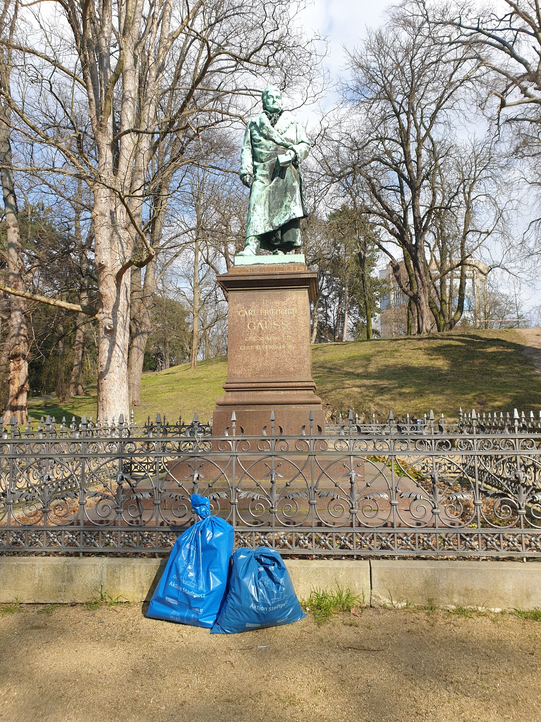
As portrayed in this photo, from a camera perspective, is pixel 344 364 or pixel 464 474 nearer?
pixel 464 474

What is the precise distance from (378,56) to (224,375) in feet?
54.5

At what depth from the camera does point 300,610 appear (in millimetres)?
3523

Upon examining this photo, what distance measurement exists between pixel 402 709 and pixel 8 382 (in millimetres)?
18331

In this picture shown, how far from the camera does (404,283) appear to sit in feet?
105

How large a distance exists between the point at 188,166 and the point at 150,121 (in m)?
1.48

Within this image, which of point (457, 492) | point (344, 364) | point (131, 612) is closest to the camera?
point (131, 612)

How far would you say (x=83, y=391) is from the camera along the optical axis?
24.8 meters

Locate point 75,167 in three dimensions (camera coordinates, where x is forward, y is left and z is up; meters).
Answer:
(10.40, 4.11, 4.06)

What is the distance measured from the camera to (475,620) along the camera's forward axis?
350cm

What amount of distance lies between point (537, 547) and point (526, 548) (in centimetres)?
12

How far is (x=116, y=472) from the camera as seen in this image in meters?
4.30

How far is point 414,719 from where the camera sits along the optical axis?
8.09 feet

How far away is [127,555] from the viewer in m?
4.06

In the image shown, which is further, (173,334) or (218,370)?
(173,334)

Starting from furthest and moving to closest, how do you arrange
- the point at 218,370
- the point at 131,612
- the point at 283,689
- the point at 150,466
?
the point at 218,370, the point at 150,466, the point at 131,612, the point at 283,689

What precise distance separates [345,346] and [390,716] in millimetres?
23784

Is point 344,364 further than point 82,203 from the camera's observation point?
Yes

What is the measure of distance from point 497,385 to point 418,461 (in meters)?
14.0

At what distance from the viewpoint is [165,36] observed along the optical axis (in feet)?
43.0

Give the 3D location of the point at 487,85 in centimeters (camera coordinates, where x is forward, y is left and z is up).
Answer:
(1856, -815, 1033)

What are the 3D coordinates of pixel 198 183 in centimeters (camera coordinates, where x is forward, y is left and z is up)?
(1325, 192, 474)

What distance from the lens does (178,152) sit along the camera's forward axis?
43.4 feet
